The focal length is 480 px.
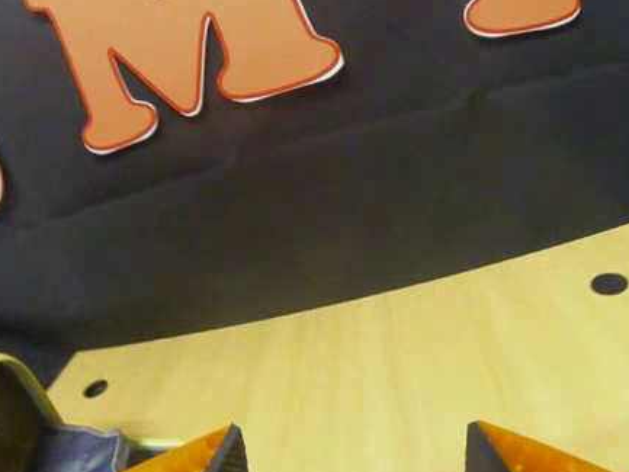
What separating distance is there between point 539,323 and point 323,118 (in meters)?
0.383

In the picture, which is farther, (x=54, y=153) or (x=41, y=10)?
(x=54, y=153)

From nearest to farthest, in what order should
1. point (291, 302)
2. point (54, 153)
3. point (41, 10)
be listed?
point (41, 10)
point (54, 153)
point (291, 302)

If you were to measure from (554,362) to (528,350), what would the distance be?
0.039 m

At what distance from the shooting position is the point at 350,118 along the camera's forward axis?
0.529 metres

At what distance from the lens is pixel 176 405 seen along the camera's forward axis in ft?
1.930

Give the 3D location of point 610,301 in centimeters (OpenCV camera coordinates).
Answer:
(36.8, 9.5, 49.4)

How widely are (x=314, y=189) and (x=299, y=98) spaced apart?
0.133 metres

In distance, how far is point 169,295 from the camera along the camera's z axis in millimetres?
689

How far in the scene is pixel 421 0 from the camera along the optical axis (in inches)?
17.53

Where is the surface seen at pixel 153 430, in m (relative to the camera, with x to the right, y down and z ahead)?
(-0.219, 0.296, 0.552)

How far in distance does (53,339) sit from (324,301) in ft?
1.656

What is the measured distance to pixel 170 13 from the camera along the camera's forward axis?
0.455 m

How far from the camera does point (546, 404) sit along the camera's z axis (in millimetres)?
402

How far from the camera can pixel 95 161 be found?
0.564 metres

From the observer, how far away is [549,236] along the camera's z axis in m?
0.614

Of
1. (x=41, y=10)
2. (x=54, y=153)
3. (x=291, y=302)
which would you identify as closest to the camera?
(x=41, y=10)

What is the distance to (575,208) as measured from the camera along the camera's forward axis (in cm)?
58.7

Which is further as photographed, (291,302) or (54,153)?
(291,302)

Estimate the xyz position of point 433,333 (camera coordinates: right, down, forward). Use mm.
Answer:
(150, 141, 568)

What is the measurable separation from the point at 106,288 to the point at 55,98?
340 millimetres

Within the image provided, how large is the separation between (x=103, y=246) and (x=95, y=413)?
29.4 centimetres
